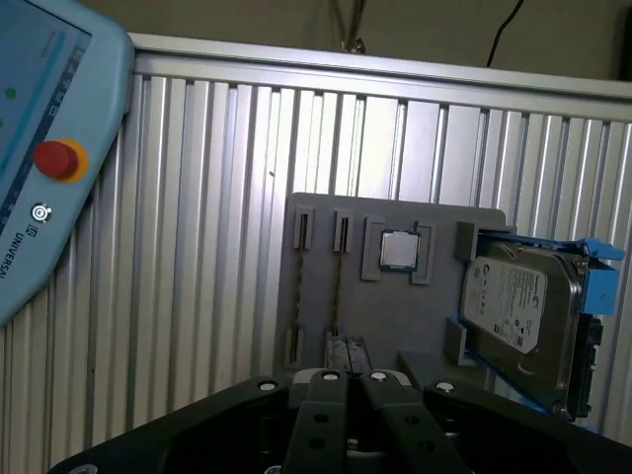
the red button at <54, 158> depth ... 0.310 metres.
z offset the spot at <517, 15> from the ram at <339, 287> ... 0.619 metres.
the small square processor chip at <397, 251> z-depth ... 0.356 metres.
